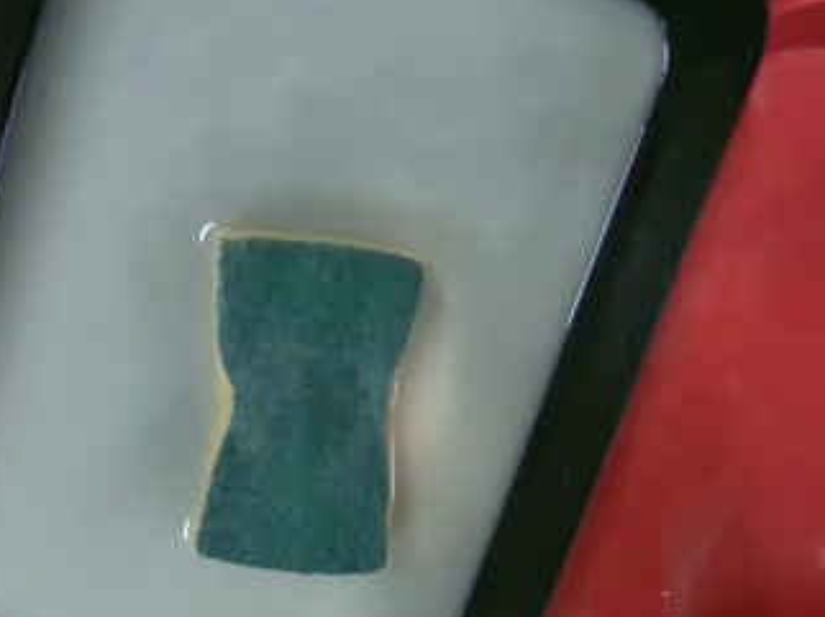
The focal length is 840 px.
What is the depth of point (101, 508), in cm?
24.4
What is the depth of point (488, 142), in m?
0.242
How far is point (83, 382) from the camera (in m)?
0.237
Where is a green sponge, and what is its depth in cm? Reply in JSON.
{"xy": [318, 295], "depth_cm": 21.5}
